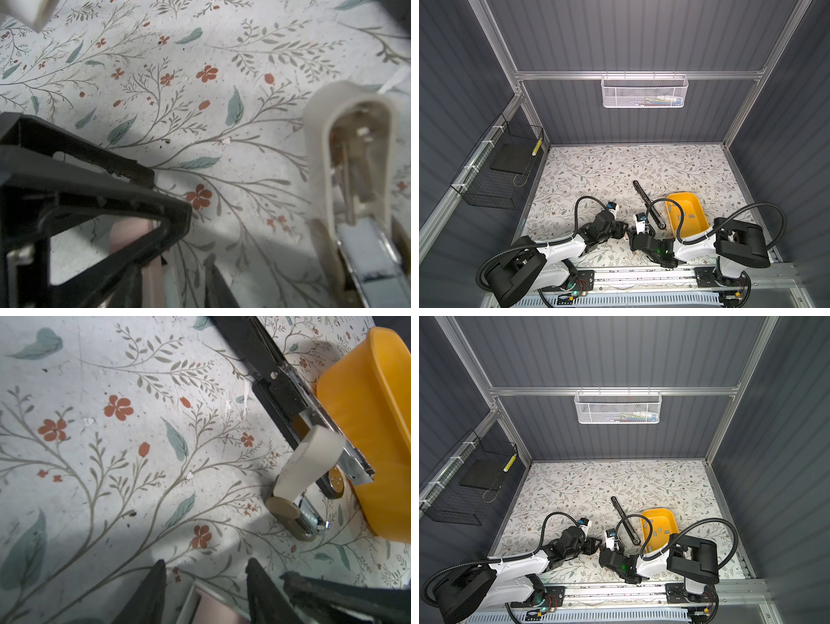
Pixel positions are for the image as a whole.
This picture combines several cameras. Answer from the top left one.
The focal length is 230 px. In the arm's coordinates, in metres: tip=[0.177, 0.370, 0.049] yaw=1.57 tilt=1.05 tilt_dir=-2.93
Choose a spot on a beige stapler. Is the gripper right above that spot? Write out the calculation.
Beige stapler: at (356, 166)
Spot straight below the gripper: (197, 282)
Error right in the image: about 0.074 m
Error up in the image: about 0.031 m
Image right, in the arm's axes = (cos(yaw), sin(yaw)) = (cos(1.57), sin(1.57)) = (0.001, 1.000)
Image up, in the arm's axes = (-sin(yaw), cos(yaw)) = (-1.000, 0.001)
Move = error right * image right + error up * image up = 0.074 * (0.001, 1.000) + 0.031 * (-1.000, 0.001) = (-0.031, 0.074) m
New position = tip + move = (0.177, 0.370) + (-0.031, 0.074) = (0.146, 0.444) m
Distance to move = sqrt((-0.031)^2 + 0.074^2) = 0.080 m
Lined up (within 0.02 m)? 0.080 >= 0.02, so no
